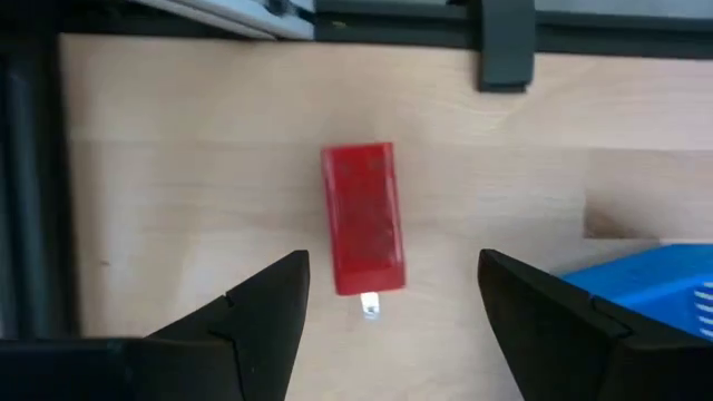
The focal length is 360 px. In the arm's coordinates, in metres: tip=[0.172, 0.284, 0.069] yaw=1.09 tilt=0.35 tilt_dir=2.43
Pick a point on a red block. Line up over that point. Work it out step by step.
Red block: at (362, 217)
Where the gripper would land: (382, 253)
Offset right in the picture ~ -0.007 m
Offset up in the picture ~ 0.013 m
Picture right, in the arm's axes = (cos(yaw), sin(yaw)) = (cos(1.09), sin(1.09)) = (0.462, 0.887)
Picture up, in the arm's axes = (-sin(yaw), cos(yaw)) = (-0.887, 0.462)
Move = offset right * picture right + offset up * picture up = -0.007 * (0.462, 0.887) + 0.013 * (-0.887, 0.462) = (-0.015, 0.000) m
Target = tip + move = (0.172, 0.284) + (-0.015, 0.000) = (0.157, 0.284) m
Distance to move = sqrt((-0.015)**2 + 0.000**2) = 0.015 m
Lined up before the move (within 0.02 m)? 0.015 < 0.02, so yes
